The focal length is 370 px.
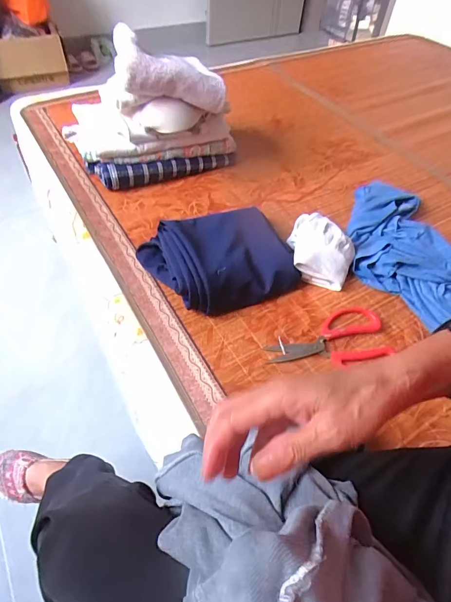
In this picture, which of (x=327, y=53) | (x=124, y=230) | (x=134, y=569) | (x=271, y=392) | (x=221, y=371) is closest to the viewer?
(x=271, y=392)

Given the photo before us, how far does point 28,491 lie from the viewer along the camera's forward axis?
0.621 metres

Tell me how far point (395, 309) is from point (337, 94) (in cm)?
78.0

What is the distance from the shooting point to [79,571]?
11.99 inches

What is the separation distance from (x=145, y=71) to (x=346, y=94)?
2.350ft

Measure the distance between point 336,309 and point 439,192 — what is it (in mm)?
450

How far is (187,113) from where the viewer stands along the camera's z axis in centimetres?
70.5

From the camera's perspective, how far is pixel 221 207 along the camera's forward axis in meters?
0.729

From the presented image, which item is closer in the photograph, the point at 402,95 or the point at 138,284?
the point at 138,284

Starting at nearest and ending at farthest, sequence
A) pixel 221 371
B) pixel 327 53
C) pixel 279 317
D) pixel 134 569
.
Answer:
1. pixel 134 569
2. pixel 221 371
3. pixel 279 317
4. pixel 327 53

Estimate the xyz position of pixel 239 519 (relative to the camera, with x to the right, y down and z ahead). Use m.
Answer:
(0.011, 0.170, 0.288)

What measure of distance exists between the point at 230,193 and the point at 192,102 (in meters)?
0.179

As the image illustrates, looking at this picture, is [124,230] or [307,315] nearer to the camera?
[307,315]

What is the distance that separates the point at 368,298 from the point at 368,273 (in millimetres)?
45

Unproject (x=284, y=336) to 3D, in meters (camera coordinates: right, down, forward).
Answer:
(0.088, 0.053, 0.551)

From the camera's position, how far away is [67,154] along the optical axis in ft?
2.700

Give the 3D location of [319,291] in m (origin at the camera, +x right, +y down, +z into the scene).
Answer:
(0.154, -0.016, 0.607)

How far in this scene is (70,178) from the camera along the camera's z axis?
0.760 metres

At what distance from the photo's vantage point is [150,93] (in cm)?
64.7

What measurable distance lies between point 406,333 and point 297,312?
169 mm

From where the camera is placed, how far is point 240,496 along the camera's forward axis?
309 mm

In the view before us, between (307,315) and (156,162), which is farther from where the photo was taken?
(156,162)

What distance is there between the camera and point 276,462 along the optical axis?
0.226 m
